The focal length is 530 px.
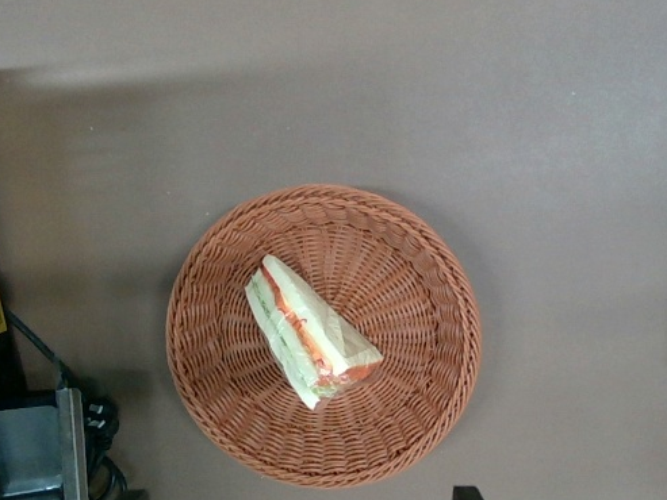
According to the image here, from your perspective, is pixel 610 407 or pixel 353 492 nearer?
pixel 610 407

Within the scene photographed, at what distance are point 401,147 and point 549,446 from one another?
0.349 meters

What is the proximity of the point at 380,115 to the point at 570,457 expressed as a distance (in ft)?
1.333

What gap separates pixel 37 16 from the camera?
524 mm

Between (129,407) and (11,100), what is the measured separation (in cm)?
32.5

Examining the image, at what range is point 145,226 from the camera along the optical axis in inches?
21.24

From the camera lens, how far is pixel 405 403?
518 millimetres

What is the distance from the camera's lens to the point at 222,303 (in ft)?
1.734

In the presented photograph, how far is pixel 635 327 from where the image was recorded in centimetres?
50.4

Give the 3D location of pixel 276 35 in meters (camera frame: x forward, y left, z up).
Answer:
(0.505, 0.052, 0.198)

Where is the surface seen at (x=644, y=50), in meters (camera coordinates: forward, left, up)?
(0.473, -0.287, 0.184)

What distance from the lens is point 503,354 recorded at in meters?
0.521

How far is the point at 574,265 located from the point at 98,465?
0.529 metres

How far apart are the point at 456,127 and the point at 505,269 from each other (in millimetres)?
146

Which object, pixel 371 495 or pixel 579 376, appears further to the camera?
pixel 371 495

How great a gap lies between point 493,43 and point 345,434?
404mm

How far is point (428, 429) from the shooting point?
0.487m

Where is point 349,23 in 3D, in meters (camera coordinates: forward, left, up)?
(0.497, -0.016, 0.208)

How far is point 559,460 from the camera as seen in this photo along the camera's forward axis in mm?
529

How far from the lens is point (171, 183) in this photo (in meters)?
0.531
